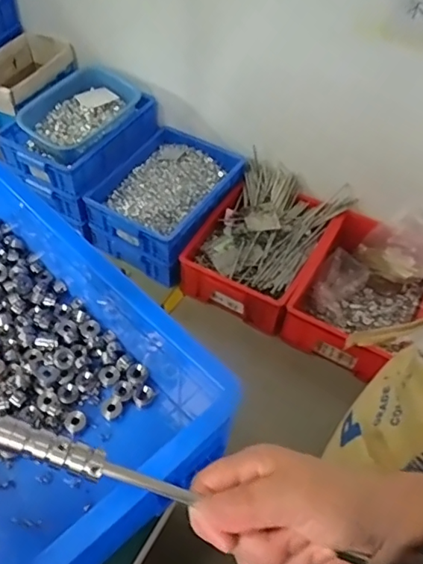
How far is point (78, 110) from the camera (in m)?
1.565
